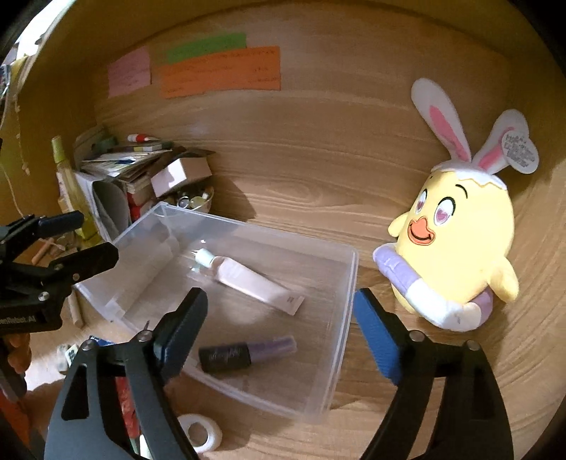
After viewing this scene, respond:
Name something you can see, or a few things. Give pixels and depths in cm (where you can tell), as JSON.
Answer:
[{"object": "tape roll", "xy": [198, 432]}, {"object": "clear plastic bin", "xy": [345, 304]}, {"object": "yellow bunny-eared plush", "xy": [456, 240], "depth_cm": 14.7}, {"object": "white-capped pink tube", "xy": [248, 279], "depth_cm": 25.4}, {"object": "black cap", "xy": [246, 353], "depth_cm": 16.9}]

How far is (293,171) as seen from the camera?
1.020 ft

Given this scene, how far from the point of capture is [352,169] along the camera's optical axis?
281mm

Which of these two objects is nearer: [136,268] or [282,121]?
[136,268]

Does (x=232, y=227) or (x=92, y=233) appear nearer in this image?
(x=232, y=227)

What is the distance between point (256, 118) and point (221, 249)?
0.188m

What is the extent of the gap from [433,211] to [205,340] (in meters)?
0.268

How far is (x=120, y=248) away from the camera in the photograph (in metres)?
0.208

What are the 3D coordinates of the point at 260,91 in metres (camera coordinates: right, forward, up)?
(-0.025, 0.250, 0.194)

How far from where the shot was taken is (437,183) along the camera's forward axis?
0.176m

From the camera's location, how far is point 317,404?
100 millimetres

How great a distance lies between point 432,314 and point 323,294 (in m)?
0.132

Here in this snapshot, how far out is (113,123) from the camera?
1.103 feet

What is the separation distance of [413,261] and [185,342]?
20.3 centimetres

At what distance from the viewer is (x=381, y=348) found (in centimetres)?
7.5

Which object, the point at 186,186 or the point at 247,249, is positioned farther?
the point at 186,186

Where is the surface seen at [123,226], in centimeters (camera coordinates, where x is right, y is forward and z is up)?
(-26.2, 30.0, 1.3)

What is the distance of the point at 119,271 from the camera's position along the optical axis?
0.209 meters
